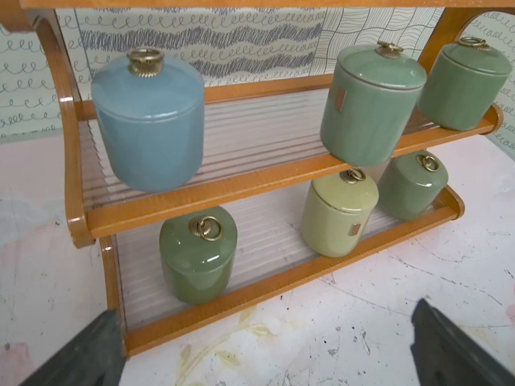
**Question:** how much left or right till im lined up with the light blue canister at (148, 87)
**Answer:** I'd say 7.9 centimetres left.

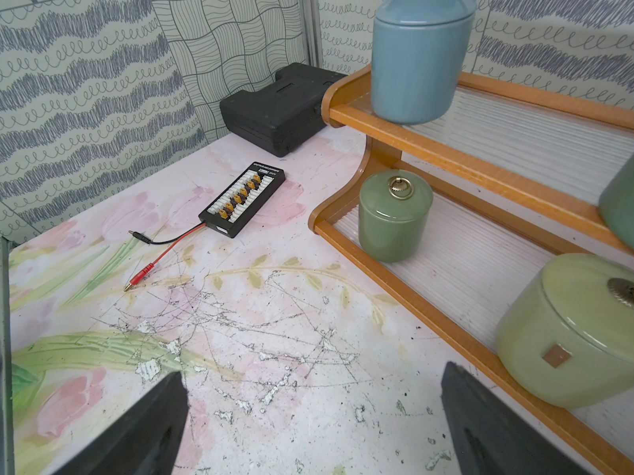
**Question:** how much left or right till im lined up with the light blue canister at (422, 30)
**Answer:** I'd say 7.8 centimetres right.

